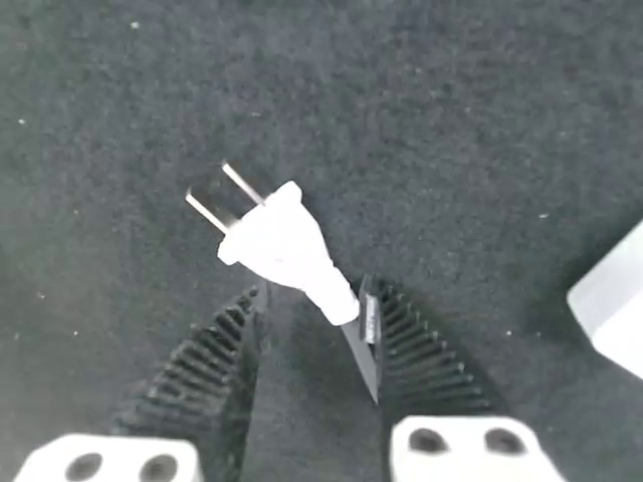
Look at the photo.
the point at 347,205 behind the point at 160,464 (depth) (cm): 4.0
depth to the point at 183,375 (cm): 9.2
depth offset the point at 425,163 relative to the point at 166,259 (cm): -2.4
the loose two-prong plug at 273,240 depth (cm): 11.0
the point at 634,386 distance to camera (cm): 11.9
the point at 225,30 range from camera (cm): 10.0
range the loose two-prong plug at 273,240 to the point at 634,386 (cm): 10.2
